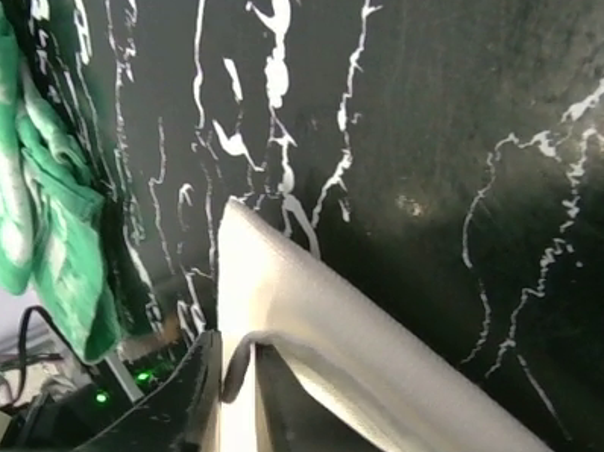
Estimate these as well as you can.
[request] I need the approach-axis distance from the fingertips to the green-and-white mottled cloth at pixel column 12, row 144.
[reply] Around 7.3in.
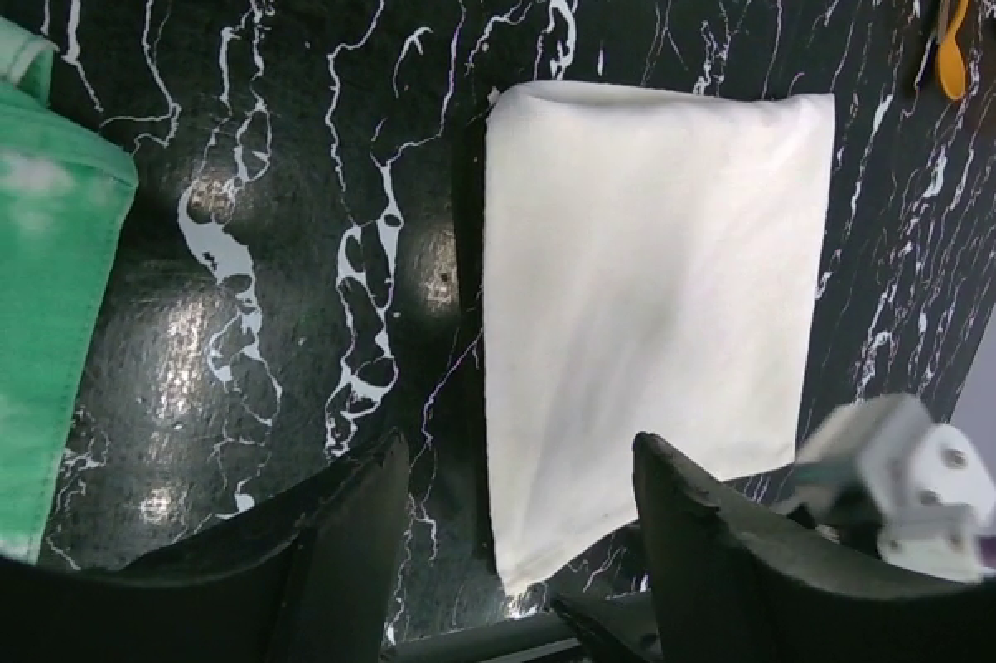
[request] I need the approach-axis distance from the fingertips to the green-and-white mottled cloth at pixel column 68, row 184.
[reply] Around 2.5in.
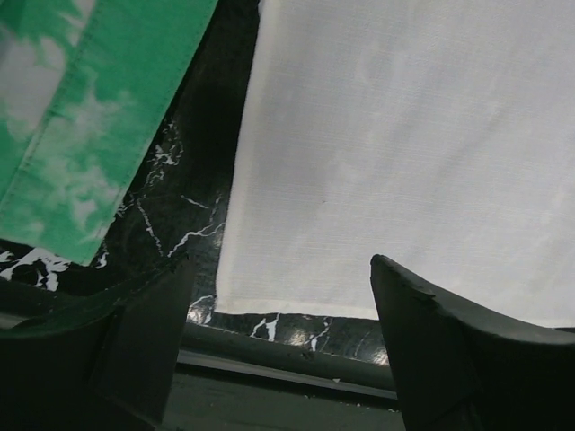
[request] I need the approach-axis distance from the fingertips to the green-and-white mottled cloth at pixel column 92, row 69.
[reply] Around 2.1in.
